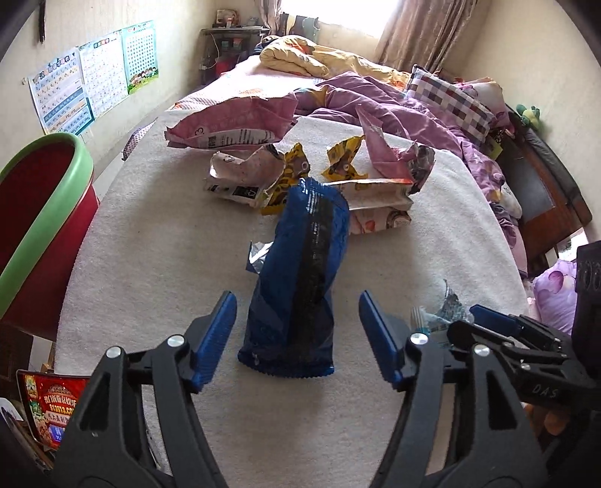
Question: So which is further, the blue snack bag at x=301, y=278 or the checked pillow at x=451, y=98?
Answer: The checked pillow

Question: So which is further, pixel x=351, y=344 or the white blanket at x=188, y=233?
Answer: The white blanket at x=188, y=233

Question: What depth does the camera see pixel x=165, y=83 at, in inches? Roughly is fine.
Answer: 61 inches

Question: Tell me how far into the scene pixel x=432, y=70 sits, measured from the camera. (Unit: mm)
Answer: 1798 millimetres

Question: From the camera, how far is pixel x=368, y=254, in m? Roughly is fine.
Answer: 0.19 metres

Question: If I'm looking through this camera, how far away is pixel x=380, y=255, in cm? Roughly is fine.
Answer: 20 centimetres

